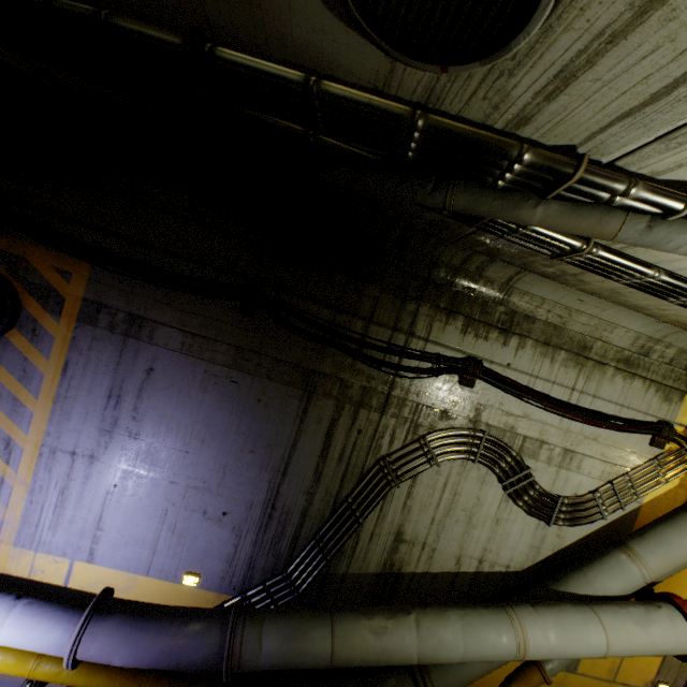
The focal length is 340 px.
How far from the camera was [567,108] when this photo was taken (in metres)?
1.61

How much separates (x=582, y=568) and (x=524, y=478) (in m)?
1.26

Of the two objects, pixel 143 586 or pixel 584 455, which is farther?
pixel 584 455

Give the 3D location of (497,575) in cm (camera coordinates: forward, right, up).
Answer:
(491, 220, -332)

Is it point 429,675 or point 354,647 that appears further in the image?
point 429,675

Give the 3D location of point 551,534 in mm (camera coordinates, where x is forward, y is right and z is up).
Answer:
(4926, 2979, -2732)

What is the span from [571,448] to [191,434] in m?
5.17

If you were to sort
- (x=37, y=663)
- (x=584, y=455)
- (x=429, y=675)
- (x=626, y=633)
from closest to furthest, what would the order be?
(x=37, y=663) → (x=626, y=633) → (x=429, y=675) → (x=584, y=455)

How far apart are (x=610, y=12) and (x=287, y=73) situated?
143cm

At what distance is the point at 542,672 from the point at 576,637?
105cm

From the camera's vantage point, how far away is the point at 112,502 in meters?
4.34

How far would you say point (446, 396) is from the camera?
4.60 m

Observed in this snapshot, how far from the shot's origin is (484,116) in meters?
1.83

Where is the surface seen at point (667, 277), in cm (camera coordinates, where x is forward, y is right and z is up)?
(285, 268, 55)

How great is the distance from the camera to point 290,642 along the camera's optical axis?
3.46 metres

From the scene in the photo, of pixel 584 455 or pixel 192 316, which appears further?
pixel 584 455

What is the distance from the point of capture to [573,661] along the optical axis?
5152 mm

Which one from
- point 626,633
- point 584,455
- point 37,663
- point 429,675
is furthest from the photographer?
point 584,455

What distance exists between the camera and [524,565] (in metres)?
4.93

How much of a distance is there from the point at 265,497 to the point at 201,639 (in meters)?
1.48

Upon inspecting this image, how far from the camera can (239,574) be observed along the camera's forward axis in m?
4.57

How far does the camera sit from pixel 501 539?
4.87 m

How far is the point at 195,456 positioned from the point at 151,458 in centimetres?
54
